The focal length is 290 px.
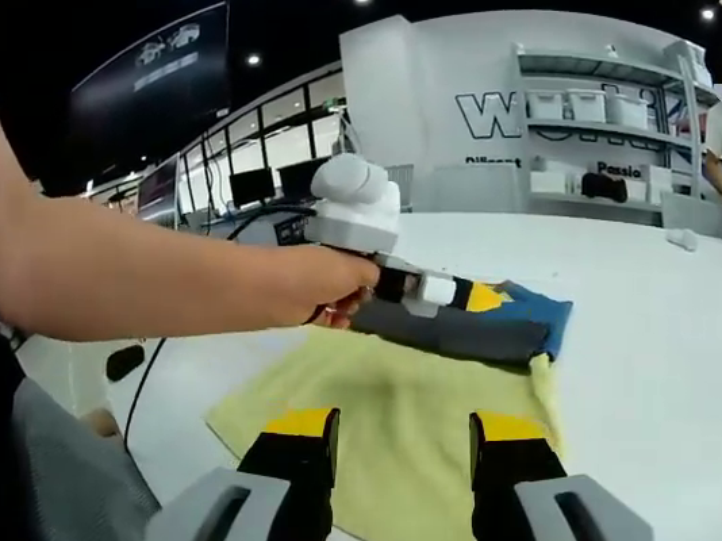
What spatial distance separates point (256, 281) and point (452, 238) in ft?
2.179

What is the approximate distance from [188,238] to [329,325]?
0.523 feet

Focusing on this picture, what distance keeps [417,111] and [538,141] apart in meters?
1.139

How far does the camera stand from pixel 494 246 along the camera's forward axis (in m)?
0.645

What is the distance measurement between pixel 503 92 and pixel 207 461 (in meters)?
2.910

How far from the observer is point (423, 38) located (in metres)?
2.103

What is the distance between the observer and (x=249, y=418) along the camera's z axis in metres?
0.262

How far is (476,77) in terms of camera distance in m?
2.050

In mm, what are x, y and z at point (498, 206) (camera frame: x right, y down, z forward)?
(667, -324, 1267)

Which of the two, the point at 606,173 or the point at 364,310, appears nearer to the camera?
the point at 364,310

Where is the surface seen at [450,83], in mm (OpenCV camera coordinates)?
(794, -1791, 2187)

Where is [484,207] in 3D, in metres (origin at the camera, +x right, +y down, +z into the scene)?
(0.605, -0.318, 1.297)

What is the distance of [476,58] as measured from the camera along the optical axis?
196.5cm

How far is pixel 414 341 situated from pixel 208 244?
26.8cm

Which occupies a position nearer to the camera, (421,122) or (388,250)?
(388,250)

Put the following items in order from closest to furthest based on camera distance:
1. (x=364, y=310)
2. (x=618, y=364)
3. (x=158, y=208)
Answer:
(x=618, y=364)
(x=364, y=310)
(x=158, y=208)

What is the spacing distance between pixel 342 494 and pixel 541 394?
195mm

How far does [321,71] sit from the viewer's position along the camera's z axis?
10.455 feet

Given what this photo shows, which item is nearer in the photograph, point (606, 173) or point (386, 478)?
point (386, 478)

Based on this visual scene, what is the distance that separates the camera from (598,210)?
1.780m

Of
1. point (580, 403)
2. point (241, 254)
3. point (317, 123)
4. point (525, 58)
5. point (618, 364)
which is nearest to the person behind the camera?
point (241, 254)

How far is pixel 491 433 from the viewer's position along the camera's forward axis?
0.077 metres

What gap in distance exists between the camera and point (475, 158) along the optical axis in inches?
93.68
